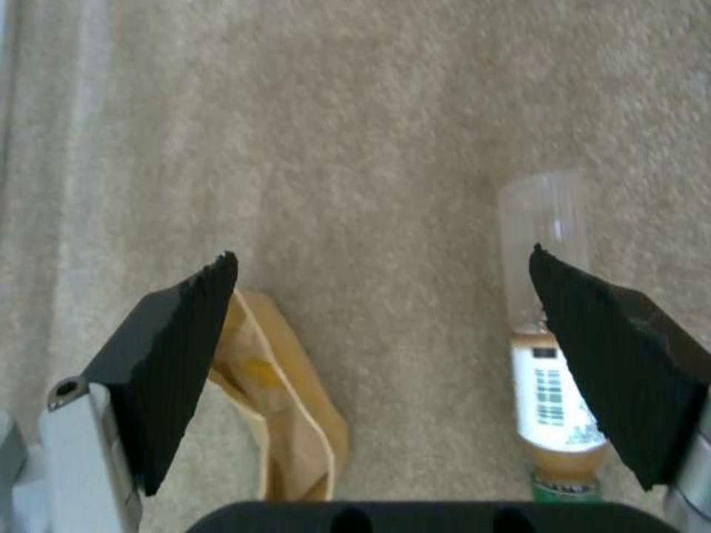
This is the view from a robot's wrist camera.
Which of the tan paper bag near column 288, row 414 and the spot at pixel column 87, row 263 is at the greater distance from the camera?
the spot at pixel column 87, row 263
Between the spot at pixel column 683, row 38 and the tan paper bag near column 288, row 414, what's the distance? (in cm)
approximately 36.3 cm
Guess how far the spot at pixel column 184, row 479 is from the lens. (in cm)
approximately 40.1 cm
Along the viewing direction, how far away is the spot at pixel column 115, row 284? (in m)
approximately 0.452 m
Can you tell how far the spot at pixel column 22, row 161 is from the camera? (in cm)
approximately 52.8 cm
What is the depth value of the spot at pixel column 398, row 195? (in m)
approximately 0.323 m
